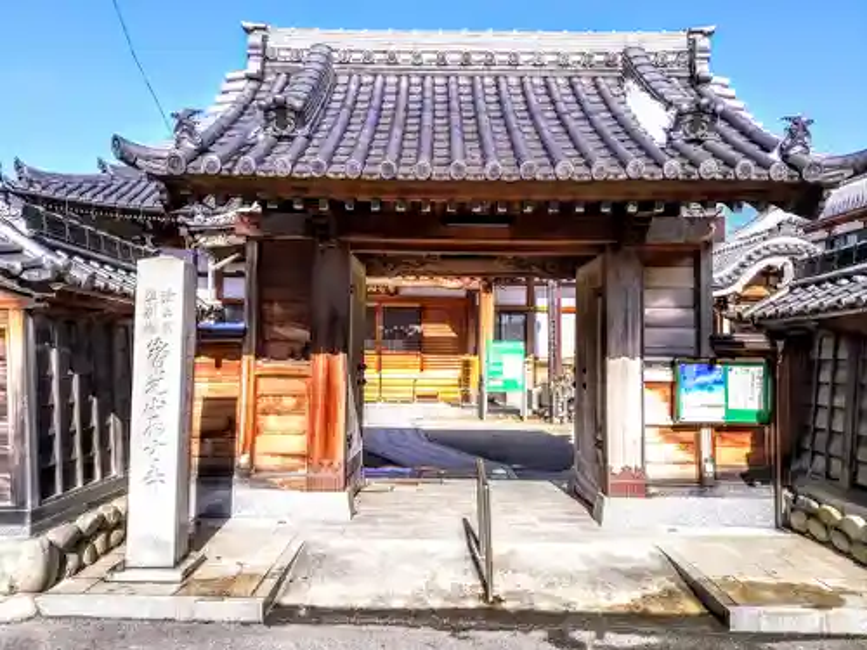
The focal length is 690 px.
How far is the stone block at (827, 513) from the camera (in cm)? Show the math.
Edges: (817, 509), (841, 521)
Real span ≈ 27.4 cm
Apparent span = √((841 − 817)² + (521 − 509)²) = 27 px
Distance = focal length × real span / apparent span = 690 × 27.4 / 27 = 700.2 cm
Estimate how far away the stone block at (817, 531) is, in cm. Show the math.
Edges: (806, 523), (829, 538)
Real span ≈ 28.9 cm
Apparent span = √((829 − 806)² + (538 − 523)²) = 27 px
Distance = focal length × real span / apparent span = 690 × 28.9 / 27 = 738.6 cm
